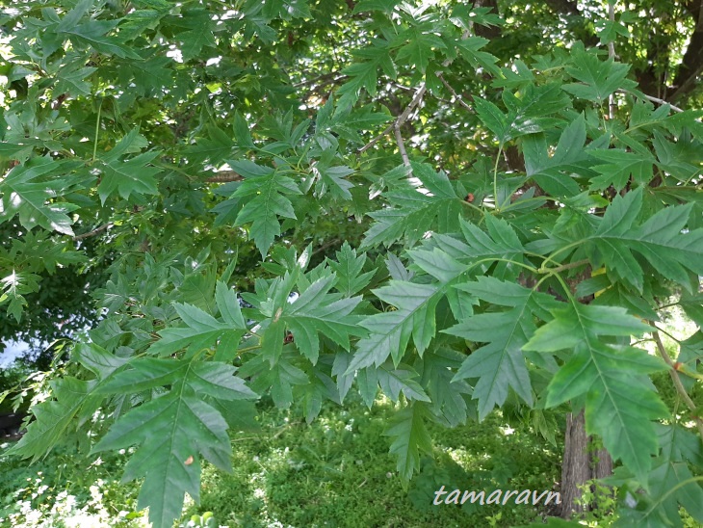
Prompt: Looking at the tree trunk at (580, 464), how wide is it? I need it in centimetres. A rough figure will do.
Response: 19 centimetres

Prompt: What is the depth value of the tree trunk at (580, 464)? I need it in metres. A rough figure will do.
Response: 3.51 metres

